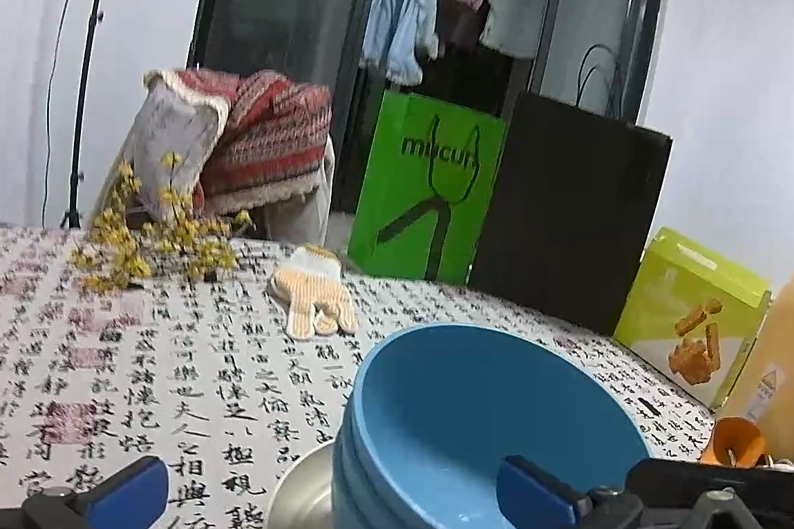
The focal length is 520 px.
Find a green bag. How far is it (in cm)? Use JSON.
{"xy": [423, 187], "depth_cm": 73.0}
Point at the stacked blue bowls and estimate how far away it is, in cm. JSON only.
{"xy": [483, 454], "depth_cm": 28.7}
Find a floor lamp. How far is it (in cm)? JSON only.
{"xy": [89, 46], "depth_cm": 144.4}
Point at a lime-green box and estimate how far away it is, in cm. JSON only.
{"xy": [690, 315], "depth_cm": 62.2}
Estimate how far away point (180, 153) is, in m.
1.036
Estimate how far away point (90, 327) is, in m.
0.476
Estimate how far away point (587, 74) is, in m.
2.316
